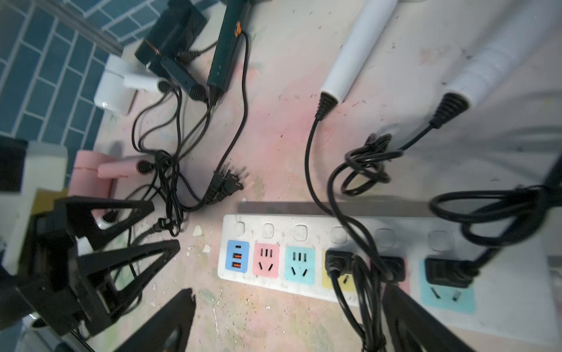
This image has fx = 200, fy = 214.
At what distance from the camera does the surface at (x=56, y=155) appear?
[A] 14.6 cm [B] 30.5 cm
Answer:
[A] 14.6 cm
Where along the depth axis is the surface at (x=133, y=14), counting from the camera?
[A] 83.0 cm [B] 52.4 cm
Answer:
[B] 52.4 cm
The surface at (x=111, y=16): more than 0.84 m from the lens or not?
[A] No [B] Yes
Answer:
[A] No
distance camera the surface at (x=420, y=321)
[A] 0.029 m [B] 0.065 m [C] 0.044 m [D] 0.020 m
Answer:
[B] 0.065 m
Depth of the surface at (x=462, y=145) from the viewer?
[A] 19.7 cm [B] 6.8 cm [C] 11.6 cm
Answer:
[A] 19.7 cm
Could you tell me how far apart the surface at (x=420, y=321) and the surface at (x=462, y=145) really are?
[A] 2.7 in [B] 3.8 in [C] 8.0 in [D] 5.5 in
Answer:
[C] 8.0 in
